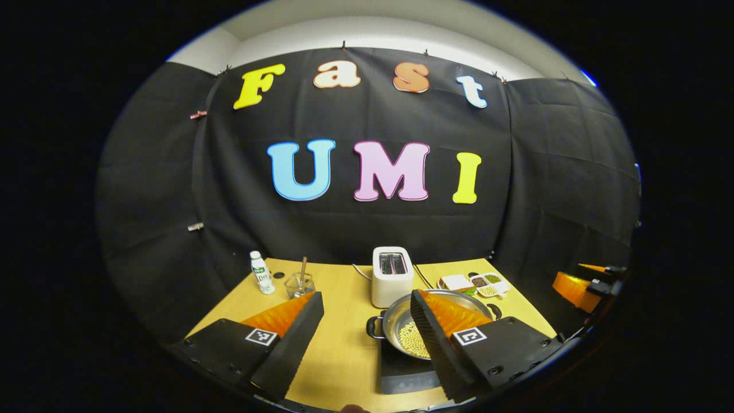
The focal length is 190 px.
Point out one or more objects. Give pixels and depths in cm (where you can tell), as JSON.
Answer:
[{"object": "black induction cooktop", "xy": [404, 375]}, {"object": "steel pot", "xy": [397, 322]}, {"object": "white toaster", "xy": [392, 275], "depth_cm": 50.8}, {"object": "wooden table", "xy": [338, 344], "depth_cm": 38.0}, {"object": "stick", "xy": [304, 266], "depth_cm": 60.9}, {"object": "small bottle", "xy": [261, 273], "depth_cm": 53.6}]

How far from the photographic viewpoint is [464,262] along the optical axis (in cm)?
80.2

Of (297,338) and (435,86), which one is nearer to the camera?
(297,338)

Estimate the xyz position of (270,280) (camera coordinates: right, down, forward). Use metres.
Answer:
(-0.375, 0.295, 0.573)

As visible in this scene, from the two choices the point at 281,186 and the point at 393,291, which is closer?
the point at 393,291

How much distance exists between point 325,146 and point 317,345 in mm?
867

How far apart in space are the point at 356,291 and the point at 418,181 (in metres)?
0.613

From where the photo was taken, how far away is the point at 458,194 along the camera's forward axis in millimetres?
884

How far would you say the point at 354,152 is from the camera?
31.59 inches

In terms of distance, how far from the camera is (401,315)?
399 millimetres

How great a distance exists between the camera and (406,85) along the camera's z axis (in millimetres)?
714

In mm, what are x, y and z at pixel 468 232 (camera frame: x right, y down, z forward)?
(557, 140, 951)

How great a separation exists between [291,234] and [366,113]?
757mm

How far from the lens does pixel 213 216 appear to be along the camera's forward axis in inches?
29.15

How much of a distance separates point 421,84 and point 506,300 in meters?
1.157

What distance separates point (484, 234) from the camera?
3.169 feet

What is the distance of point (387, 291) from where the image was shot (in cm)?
50.9

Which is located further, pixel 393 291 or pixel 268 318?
pixel 393 291
